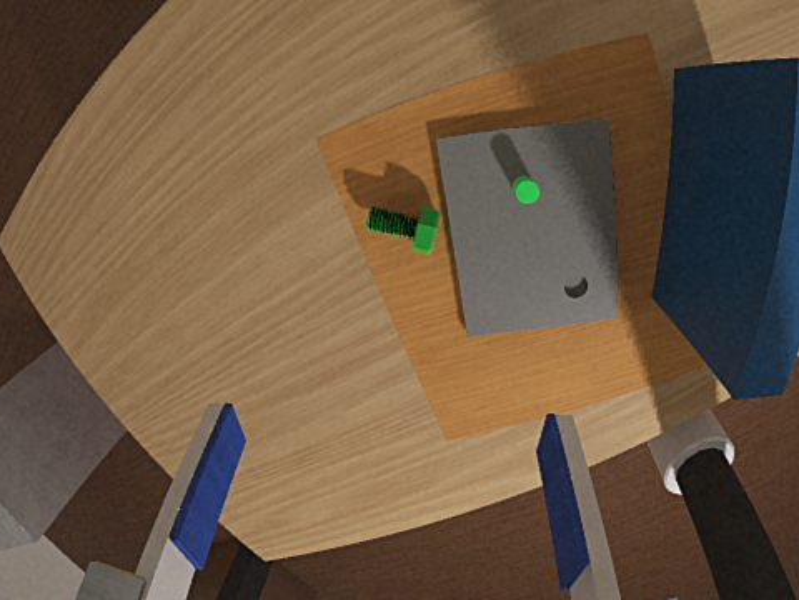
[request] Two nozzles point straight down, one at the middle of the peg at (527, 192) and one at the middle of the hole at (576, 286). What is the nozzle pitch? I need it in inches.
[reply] 3.6
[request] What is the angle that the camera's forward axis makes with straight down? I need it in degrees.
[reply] 26
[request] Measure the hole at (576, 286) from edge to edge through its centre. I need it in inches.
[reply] 0.8
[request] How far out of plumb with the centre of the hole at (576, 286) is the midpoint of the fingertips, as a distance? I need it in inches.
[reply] 4.9
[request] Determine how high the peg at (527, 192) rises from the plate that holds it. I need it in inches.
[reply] 0.9
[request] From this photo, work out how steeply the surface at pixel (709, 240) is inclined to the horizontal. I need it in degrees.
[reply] 90
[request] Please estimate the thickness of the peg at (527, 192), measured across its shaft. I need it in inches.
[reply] 0.6
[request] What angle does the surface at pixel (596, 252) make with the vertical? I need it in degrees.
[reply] 90
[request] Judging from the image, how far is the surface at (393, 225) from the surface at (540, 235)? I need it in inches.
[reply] 4.4
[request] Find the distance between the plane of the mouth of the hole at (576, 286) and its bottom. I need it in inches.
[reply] 0.2
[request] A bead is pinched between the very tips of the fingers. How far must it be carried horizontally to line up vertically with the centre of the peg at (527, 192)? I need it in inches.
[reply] 2.6
